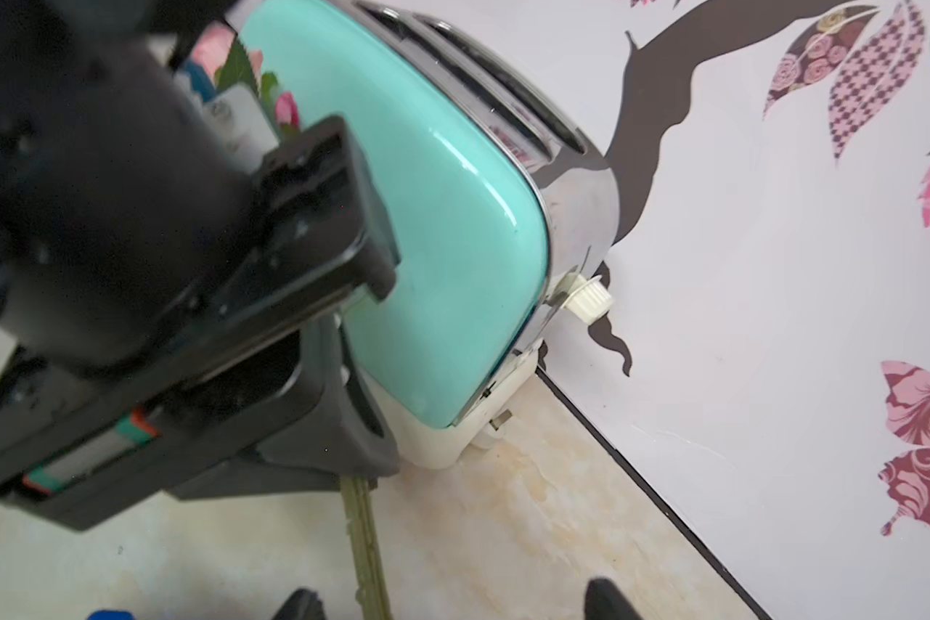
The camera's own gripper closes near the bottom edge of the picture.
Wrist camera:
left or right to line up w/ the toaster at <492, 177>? right
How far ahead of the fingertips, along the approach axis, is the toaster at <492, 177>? about 0.186 m
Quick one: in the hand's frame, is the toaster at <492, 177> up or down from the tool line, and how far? up: 0.045 m
